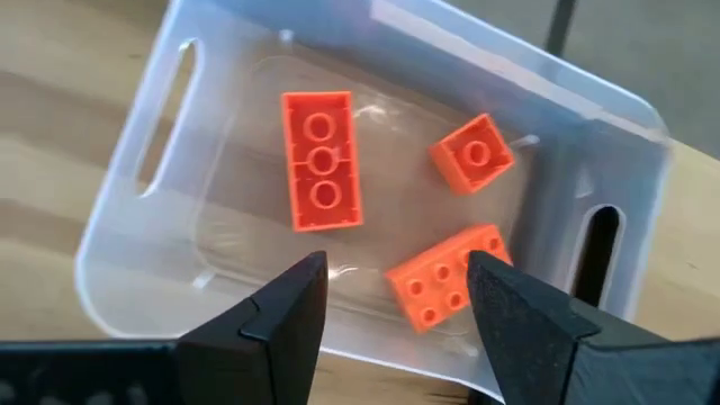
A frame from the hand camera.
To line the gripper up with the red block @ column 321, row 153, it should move 0.032 metres to the left and 0.017 metres up.
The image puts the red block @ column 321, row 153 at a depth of 0.174 metres.
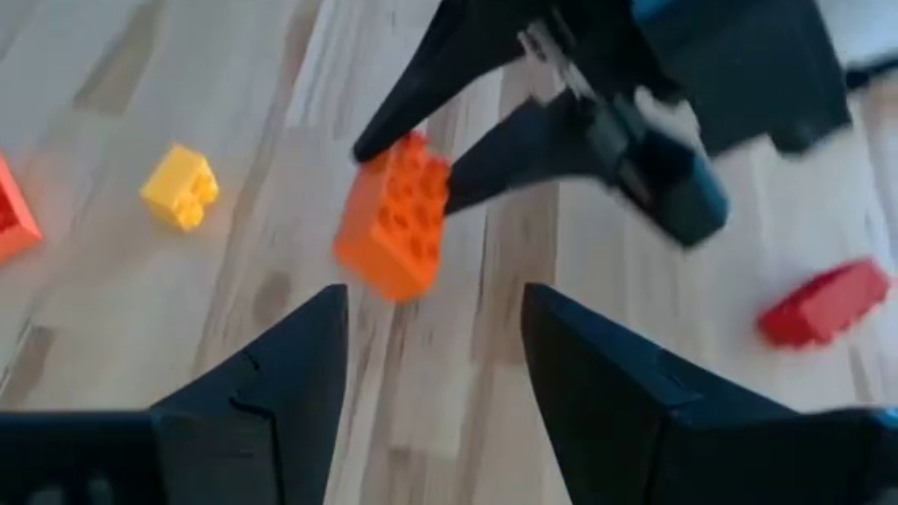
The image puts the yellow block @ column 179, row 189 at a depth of 0.262 metres.
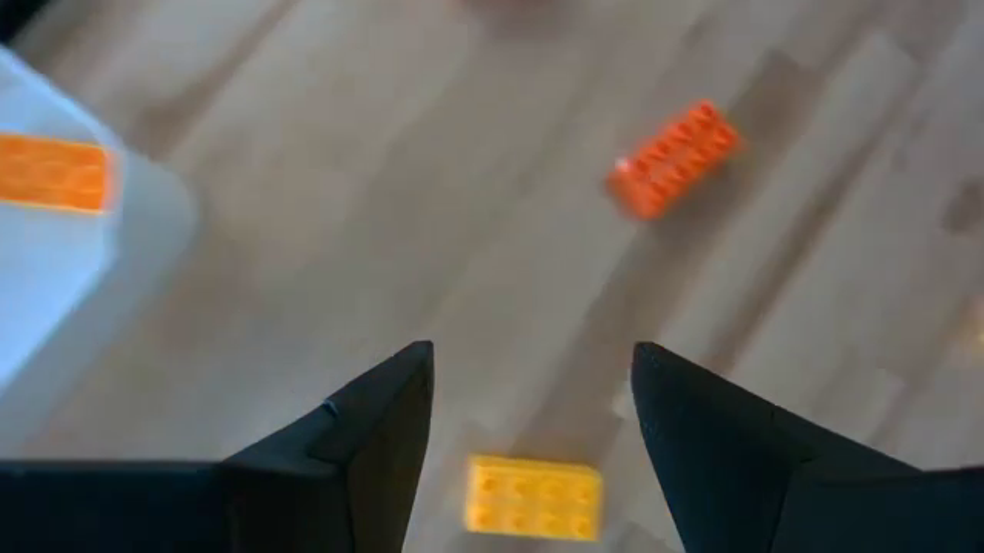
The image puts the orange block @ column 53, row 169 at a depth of 0.227 metres.
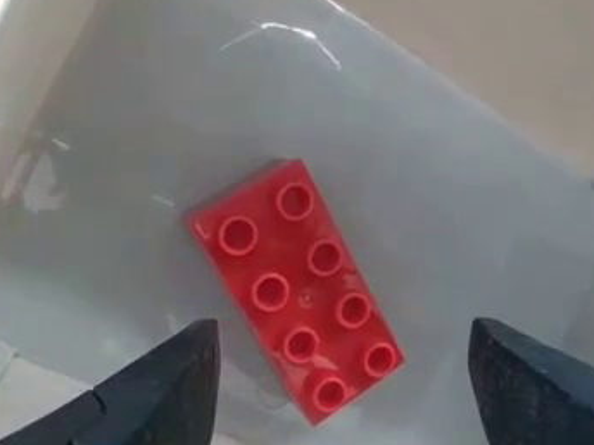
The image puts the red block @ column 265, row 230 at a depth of 0.143 metres.
